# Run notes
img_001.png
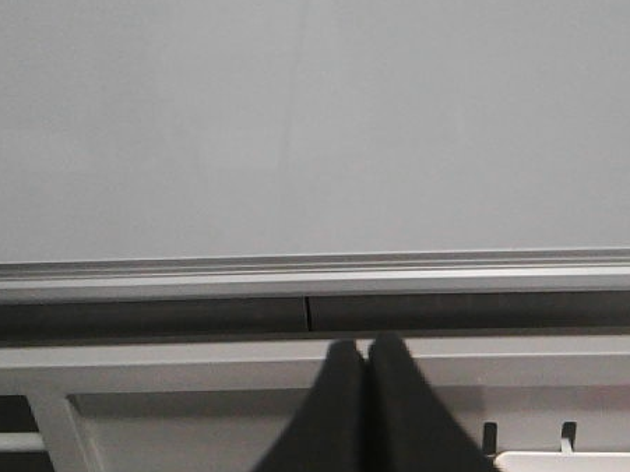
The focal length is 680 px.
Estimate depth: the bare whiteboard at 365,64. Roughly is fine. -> 26 centimetres.
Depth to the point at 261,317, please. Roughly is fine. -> 33 centimetres.
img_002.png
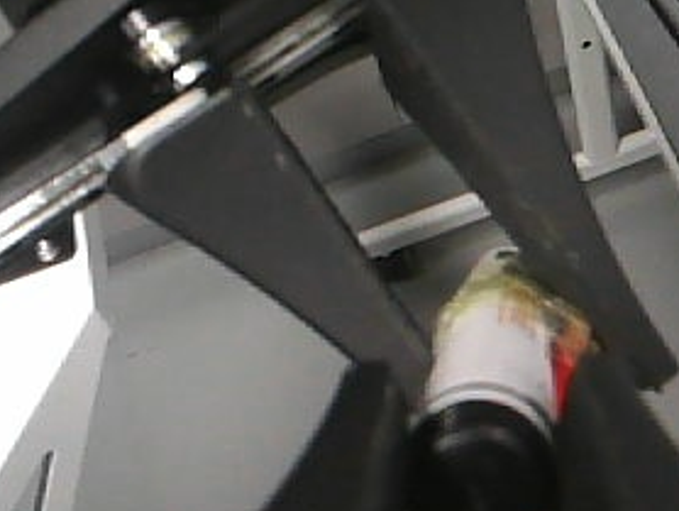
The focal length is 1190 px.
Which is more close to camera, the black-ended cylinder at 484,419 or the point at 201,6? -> The black-ended cylinder at 484,419.
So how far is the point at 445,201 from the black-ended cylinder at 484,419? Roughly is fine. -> 129 centimetres.
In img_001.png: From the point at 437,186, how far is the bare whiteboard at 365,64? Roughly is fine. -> 6 centimetres.
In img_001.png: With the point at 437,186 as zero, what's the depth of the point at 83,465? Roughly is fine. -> 10 centimetres.
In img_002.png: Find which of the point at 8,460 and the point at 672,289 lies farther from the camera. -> The point at 672,289.
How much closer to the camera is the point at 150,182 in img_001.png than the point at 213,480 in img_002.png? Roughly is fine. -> 103 centimetres.
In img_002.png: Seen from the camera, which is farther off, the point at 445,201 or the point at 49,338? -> The point at 445,201.
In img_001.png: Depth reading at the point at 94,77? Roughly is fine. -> 28 centimetres.
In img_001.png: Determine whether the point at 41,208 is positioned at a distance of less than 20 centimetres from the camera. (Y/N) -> N.
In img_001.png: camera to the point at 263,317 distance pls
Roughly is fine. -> 33 centimetres.
